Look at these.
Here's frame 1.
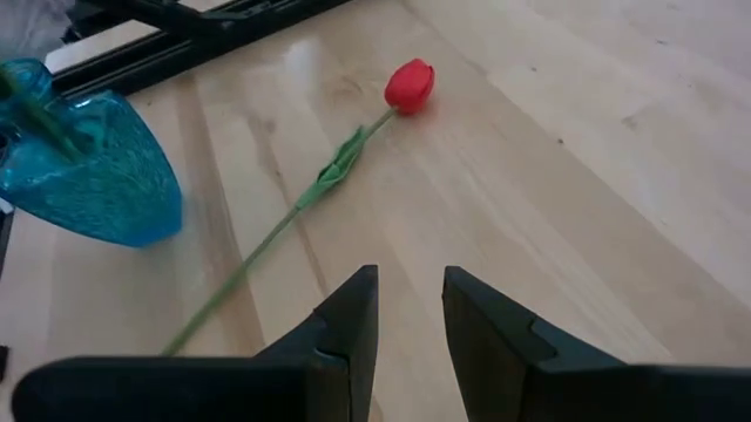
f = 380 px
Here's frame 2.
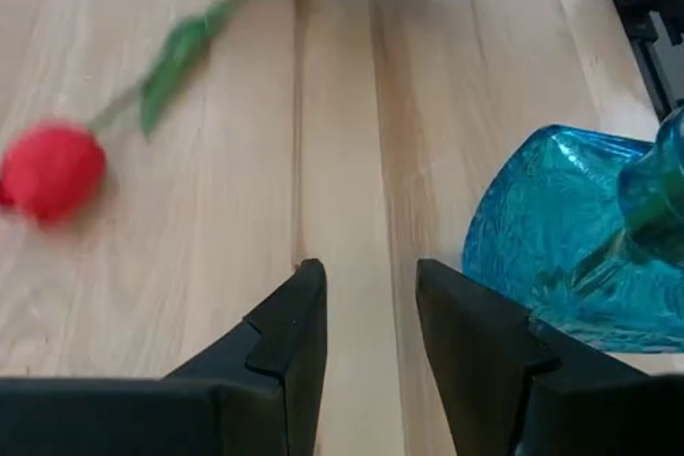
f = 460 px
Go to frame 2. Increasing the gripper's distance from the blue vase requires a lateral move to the left.
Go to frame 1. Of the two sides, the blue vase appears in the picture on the left.
